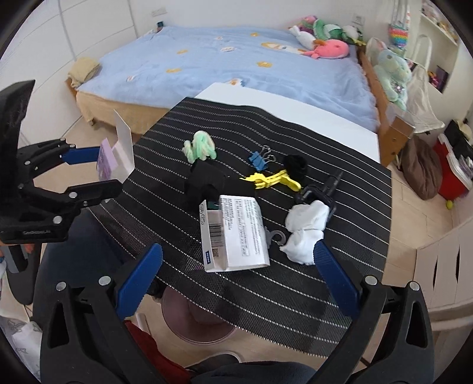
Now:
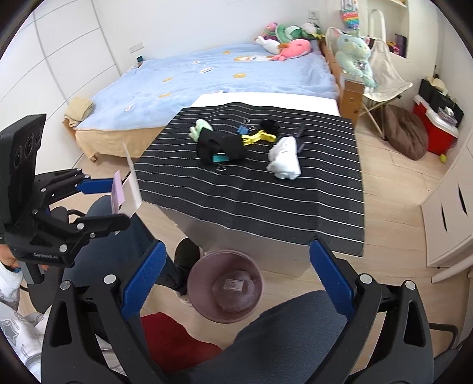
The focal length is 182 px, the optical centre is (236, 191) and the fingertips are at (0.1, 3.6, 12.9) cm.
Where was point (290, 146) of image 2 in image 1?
[319, 222]
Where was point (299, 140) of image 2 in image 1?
[331, 201]
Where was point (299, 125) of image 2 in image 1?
[334, 173]
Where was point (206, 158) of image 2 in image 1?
[196, 198]
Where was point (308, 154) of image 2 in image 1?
[337, 221]
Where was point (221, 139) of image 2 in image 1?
[222, 184]
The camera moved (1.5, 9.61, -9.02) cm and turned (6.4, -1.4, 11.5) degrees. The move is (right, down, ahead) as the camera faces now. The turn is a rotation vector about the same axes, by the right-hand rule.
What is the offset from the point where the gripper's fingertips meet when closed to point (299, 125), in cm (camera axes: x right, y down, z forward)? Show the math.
Same point in image 1: (334, 173)
Lens distortion: too large to triangulate
Depth ≈ 30.6 cm
Right of the camera ≈ 11.6 cm
Down from the camera ≈ -12.2 cm
Offset = (right, down, depth) − fingertips = (11.6, -12.2, 30.6) − (0.1, 3.6, 12.9) = (11.5, -15.8, 17.7) cm
Would closing now pinch that exact spot? no
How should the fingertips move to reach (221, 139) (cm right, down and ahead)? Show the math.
Same point in image 1: (222, 184)
Lens distortion: small
With the camera's turn undone = (222, 184) rotated by (-6.4, 1.4, -11.5) degrees = (227, 207)
Shift in y = 207 − 139 = 68 px
Pixels from centre = 207 − 191 = 16 px
Depth = (focal length × move down − pixels from centre × move ahead) / shift = (182 × 9.61 − 16 × (-9.02)) / 68 = (1749.02 − (-144.32)) / 68 = 1893.34 / 68 = 27.8 cm
Right of the camera ≈ -2.3 cm
Down from the camera ≈ -8.2 cm
Offset = (right, down, depth) − fingertips = (-2.3, -8.2, 27.8) − (0.1, 3.6, 12.9) = (-2.4, -11.8, 14.9) cm
Would closing now pinch that exact spot? no
